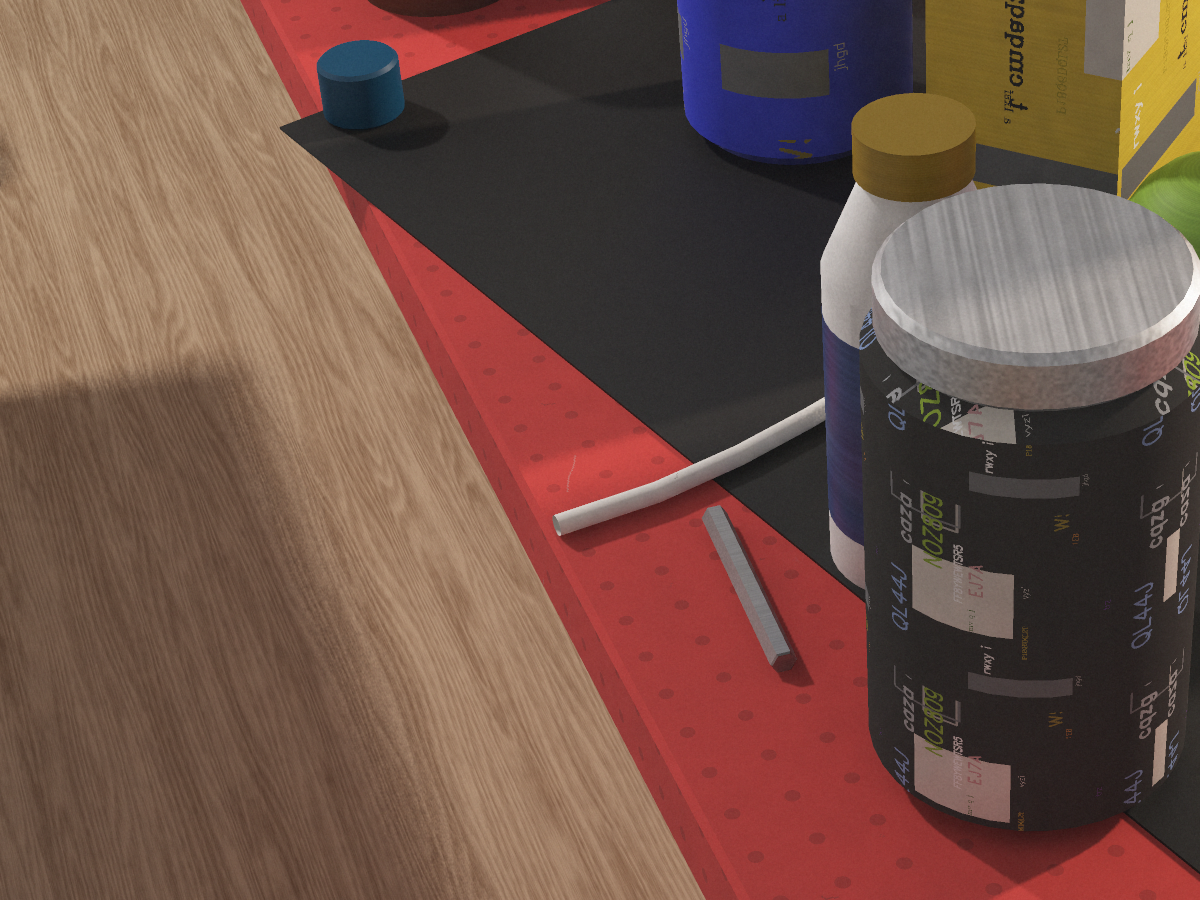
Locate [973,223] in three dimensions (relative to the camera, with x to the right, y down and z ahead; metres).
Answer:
(0.083, -0.050, 0.599)

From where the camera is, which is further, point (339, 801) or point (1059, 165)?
point (339, 801)

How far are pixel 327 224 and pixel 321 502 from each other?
1.292 feet

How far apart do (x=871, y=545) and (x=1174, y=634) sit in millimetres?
72

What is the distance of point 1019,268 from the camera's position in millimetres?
583

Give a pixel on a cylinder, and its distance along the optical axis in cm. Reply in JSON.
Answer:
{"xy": [360, 85], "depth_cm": 92.4}

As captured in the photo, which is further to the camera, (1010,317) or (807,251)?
(807,251)

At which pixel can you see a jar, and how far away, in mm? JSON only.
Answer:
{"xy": [1031, 503], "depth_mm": 575}

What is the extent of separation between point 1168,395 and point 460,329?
30.9 cm

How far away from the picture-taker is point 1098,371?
0.559 metres

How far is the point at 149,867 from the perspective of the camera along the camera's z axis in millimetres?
1713

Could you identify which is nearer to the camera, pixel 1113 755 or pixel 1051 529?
pixel 1051 529

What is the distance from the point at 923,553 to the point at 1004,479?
0.108 feet

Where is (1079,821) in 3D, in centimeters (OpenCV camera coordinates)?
(11.3, 8.7, 63.2)

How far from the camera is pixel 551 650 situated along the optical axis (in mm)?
1851

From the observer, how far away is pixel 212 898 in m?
1.687

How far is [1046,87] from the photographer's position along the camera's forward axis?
793 mm

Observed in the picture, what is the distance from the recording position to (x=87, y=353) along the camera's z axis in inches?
86.22

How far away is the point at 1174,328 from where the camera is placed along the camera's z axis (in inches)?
22.24
